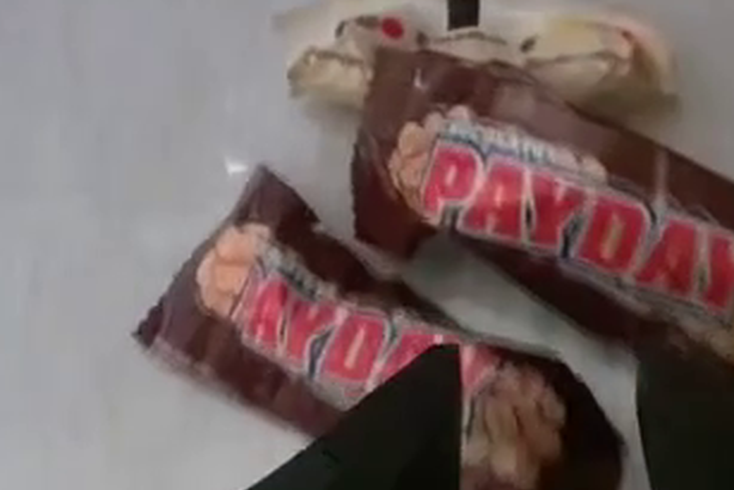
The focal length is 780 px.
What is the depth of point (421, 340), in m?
0.132
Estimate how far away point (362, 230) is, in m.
0.146
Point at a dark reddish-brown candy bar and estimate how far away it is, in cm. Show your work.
Position in the image: (661, 252)
Endpoints: (585, 326), (656, 143)
Apparent span = sqrt((656 - 585)^2 + (326 - 143)^2) = 196 px
Physical span ≈ 3.3 cm
Depth = focal length * physical span / apparent span = 780 * 3.3 / 196 = 13.1 cm
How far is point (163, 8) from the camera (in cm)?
18.4
